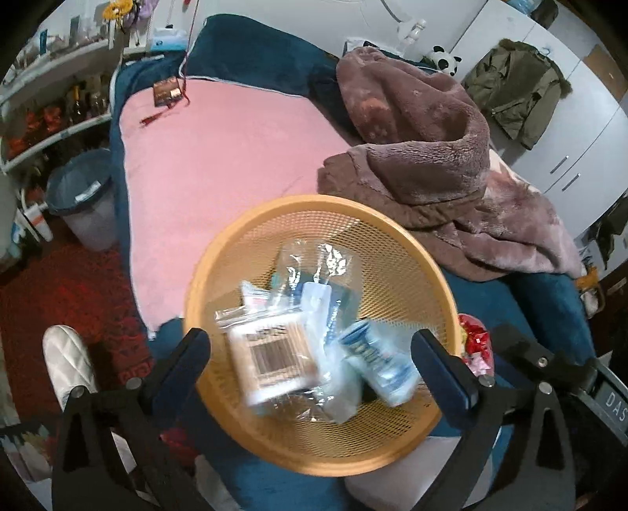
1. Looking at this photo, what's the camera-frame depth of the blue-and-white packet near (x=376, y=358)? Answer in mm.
217 mm
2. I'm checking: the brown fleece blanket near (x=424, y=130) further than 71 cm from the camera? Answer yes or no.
No
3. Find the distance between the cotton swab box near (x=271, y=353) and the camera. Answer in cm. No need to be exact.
19 cm
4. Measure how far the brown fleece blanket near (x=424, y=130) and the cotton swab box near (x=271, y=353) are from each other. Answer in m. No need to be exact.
0.50 m
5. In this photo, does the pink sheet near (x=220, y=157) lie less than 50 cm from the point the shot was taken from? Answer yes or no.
Yes
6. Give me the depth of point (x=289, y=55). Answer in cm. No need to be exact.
57 cm
